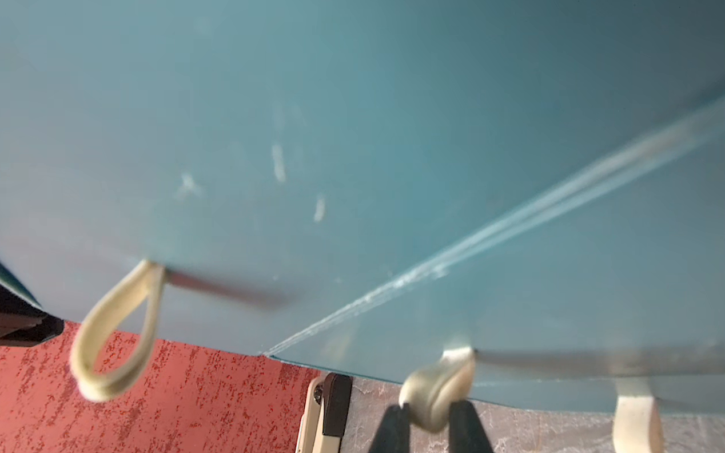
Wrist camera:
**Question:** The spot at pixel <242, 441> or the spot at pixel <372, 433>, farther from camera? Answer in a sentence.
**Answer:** Of the spot at pixel <242, 441> and the spot at pixel <372, 433>, the one farther from the camera is the spot at pixel <242, 441>.

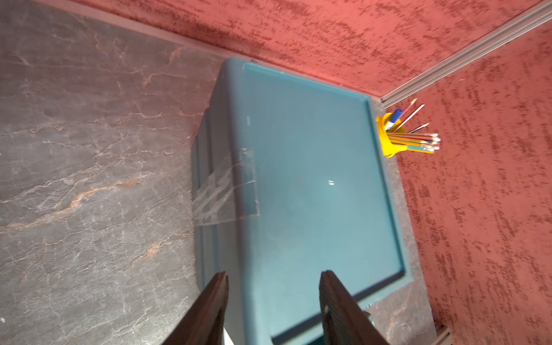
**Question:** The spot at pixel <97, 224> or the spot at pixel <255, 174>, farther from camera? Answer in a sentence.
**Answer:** Of the spot at pixel <97, 224> and the spot at pixel <255, 174>, the one farther from the camera is the spot at pixel <97, 224>.

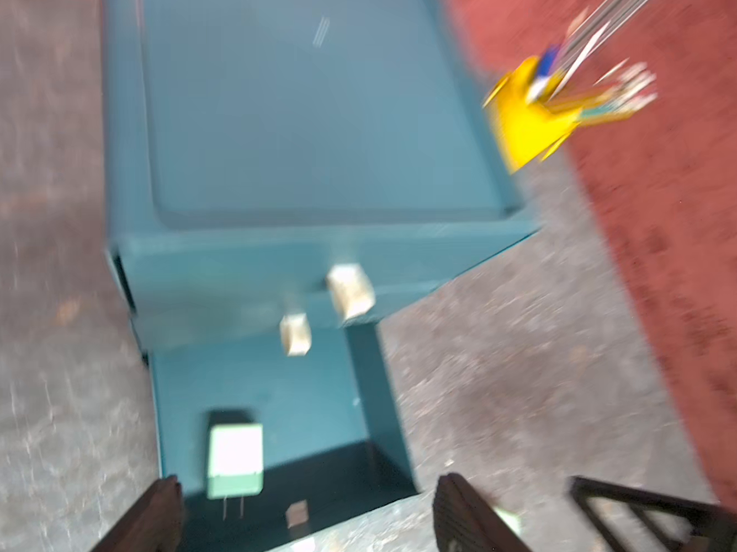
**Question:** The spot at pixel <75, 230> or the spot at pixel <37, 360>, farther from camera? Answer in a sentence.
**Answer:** Of the spot at pixel <75, 230> and the spot at pixel <37, 360>, the one farther from the camera is the spot at pixel <75, 230>.

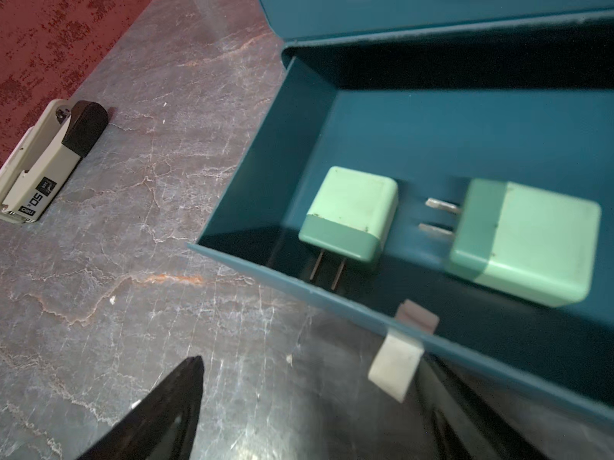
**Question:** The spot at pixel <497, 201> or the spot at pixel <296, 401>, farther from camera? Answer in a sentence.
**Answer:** Of the spot at pixel <497, 201> and the spot at pixel <296, 401>, the one farther from the camera is the spot at pixel <296, 401>.

